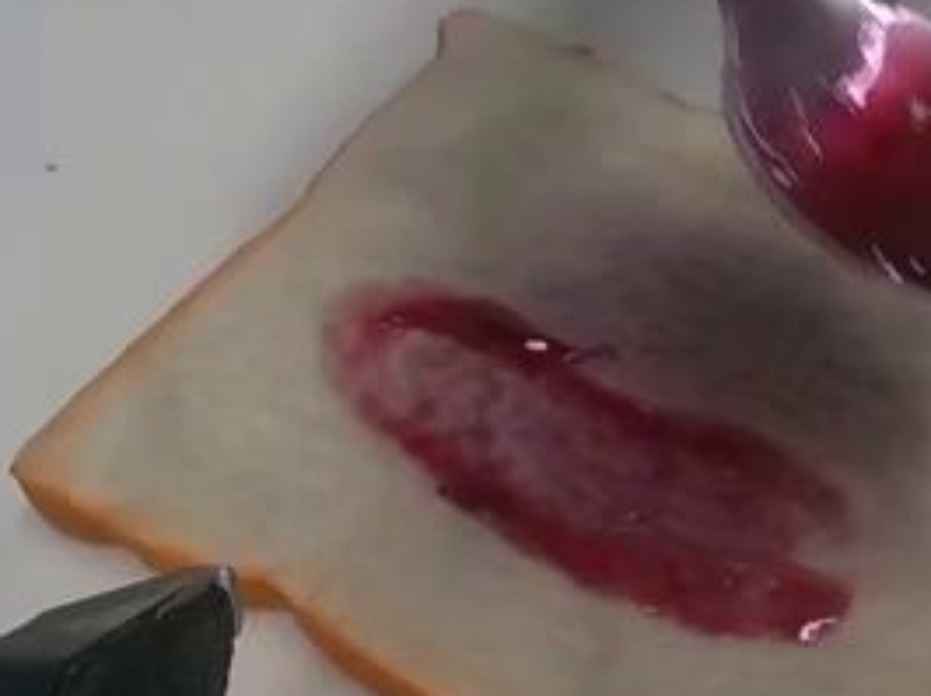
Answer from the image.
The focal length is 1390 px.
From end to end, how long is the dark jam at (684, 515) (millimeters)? about 76 mm
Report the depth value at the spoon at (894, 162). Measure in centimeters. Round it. about 13 cm
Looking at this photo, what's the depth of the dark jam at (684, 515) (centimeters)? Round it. about 17 cm
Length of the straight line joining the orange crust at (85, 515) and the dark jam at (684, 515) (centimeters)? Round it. about 7 cm
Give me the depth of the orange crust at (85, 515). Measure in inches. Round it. about 7 in
